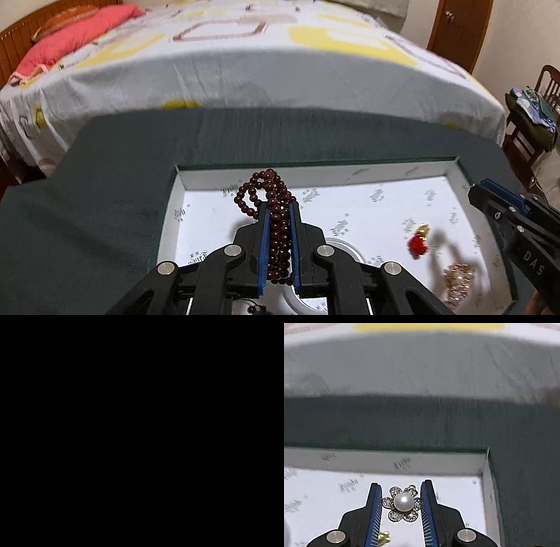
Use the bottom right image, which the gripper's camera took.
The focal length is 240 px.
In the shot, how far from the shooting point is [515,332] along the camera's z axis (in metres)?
0.317

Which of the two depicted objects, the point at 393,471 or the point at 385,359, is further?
the point at 385,359

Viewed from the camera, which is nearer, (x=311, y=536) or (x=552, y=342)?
(x=311, y=536)

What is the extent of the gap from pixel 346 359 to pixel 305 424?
0.123 metres

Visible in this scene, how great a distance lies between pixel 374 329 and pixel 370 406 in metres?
0.131

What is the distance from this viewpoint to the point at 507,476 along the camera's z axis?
231mm

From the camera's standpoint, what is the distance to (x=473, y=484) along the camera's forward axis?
0.213 metres

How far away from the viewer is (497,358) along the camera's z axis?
32.3 centimetres

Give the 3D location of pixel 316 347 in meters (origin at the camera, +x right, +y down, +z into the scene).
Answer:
(-0.175, -0.148, 0.361)

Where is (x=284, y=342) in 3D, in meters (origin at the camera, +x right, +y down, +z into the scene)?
(-0.263, -0.180, 0.386)

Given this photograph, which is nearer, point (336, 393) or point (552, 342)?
point (552, 342)

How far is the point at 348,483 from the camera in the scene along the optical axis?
8.61 inches

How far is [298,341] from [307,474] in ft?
0.903

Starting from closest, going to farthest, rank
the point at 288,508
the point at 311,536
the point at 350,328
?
the point at 311,536
the point at 288,508
the point at 350,328

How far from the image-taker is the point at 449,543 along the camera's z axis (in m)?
0.077

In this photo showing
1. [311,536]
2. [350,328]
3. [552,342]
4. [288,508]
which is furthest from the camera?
[350,328]

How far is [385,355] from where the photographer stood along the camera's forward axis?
13.68 inches

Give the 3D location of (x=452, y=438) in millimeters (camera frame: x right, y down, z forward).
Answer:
(36, 4, 285)

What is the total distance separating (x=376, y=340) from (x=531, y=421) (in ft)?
0.824

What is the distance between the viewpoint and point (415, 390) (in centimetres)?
36.0

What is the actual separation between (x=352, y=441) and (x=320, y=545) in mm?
228

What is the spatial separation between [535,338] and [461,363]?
0.391 feet

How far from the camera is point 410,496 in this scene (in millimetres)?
129
